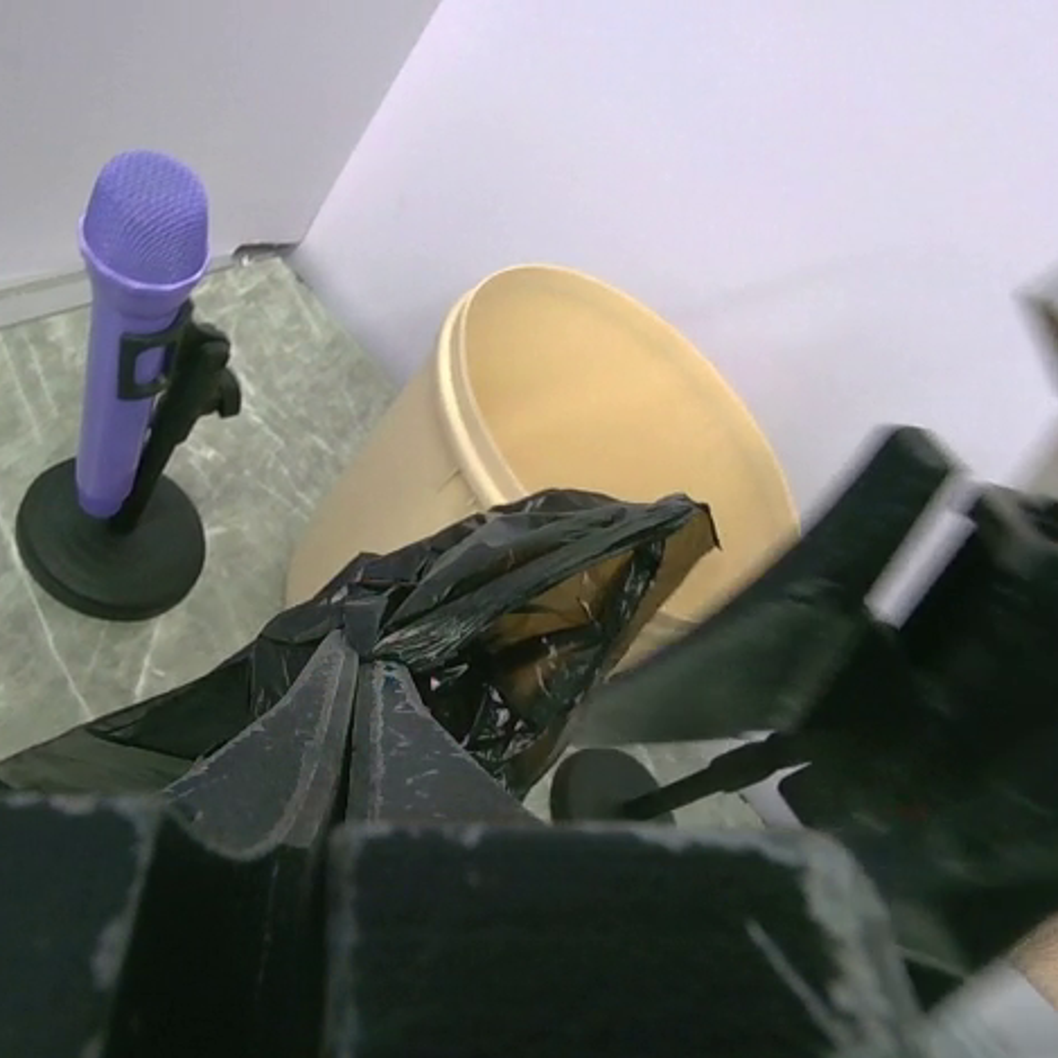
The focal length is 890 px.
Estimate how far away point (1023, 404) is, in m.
0.547
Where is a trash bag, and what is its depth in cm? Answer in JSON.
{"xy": [510, 610], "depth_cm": 16.3}
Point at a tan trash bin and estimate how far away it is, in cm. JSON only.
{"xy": [556, 384], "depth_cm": 56.9}
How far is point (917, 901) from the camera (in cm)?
18.6
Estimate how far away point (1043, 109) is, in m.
0.484
